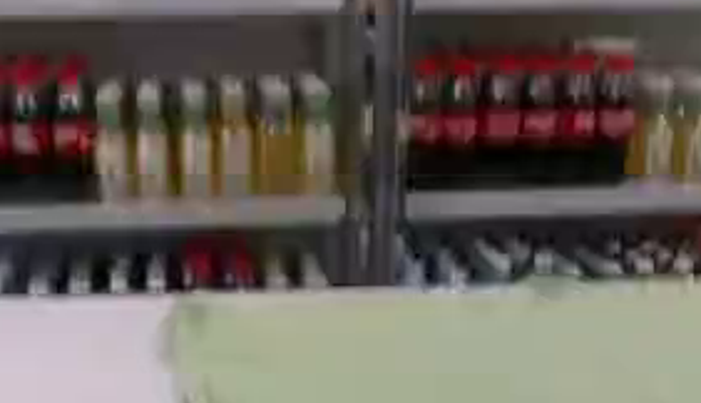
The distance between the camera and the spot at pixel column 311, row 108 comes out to 1.47m.
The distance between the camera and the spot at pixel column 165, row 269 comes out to 1.53m.
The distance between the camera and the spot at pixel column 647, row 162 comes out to 1.60m.
